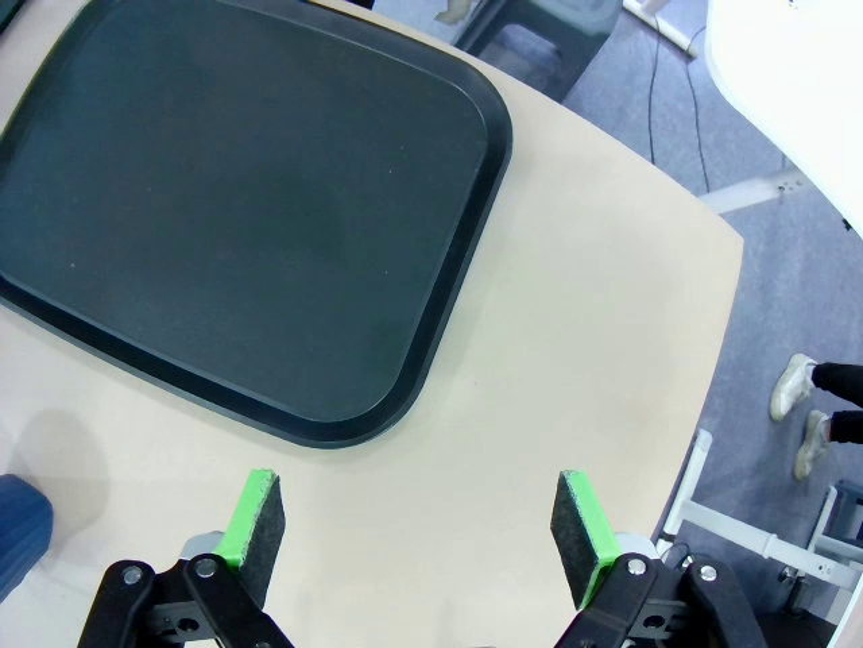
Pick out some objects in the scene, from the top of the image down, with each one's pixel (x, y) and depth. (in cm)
black plastic tray: [271, 215], 28.3 cm
white table: [587, 323], 33.5 cm
white shoe: [794, 385], 140.7 cm
white shoe: [815, 444], 144.7 cm

